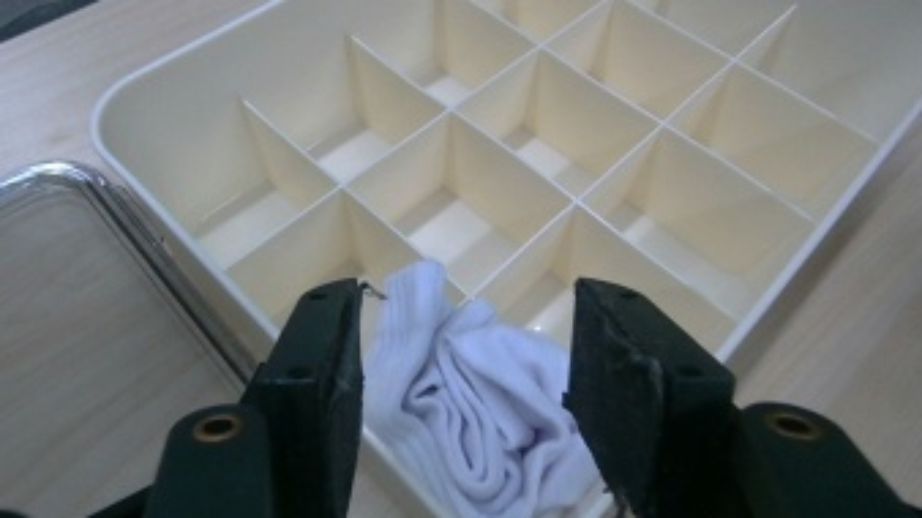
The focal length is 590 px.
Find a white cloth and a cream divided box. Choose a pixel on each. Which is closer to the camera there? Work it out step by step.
White cloth: pixel (465, 374), depth: about 15.6 cm
Cream divided box: pixel (541, 121), depth: about 27.8 cm
Depths: 15.6 < 27.8
Closer: white cloth
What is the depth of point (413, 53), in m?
0.289
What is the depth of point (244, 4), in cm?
34.3
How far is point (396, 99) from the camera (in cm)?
25.7
